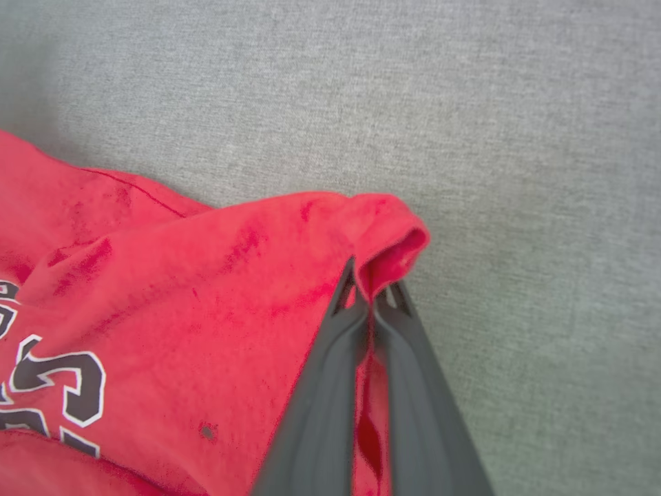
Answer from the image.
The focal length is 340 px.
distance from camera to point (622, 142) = 11.8 cm
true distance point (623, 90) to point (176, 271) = 20.3 cm
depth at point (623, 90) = 12.0 cm
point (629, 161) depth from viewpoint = 11.6 cm
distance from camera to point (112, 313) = 17.1 cm
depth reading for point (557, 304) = 11.8 cm
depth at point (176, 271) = 15.8 cm
